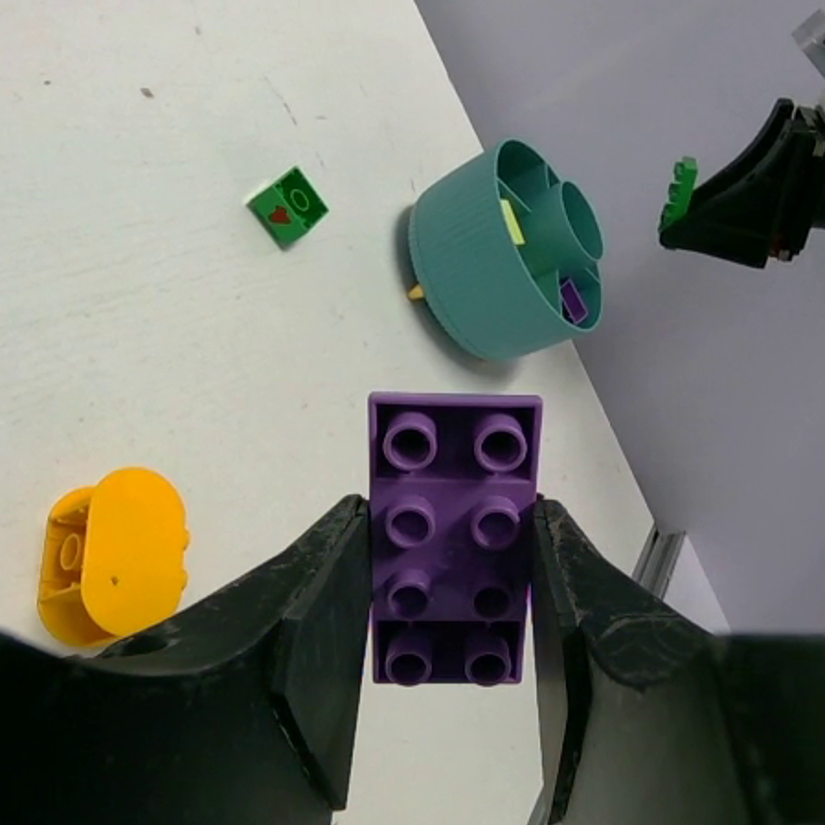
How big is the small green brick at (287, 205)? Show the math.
True size: about 3.2 cm
Edge pixels: (271, 184), (308, 232)
Size in pixels = sqrt((308 - 271)^2 + (232 - 184)^2) = 61 px
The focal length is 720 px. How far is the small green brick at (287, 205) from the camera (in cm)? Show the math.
Depth = focal length * true size / size in pixels = 720 * 3.2 / 61 = 37.8 cm
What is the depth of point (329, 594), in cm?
10.2
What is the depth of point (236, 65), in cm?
43.8
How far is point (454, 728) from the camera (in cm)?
42.6
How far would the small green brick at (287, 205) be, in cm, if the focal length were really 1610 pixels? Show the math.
Depth = focal length * true size / size in pixels = 1610 * 3.2 / 61 = 84.5 cm
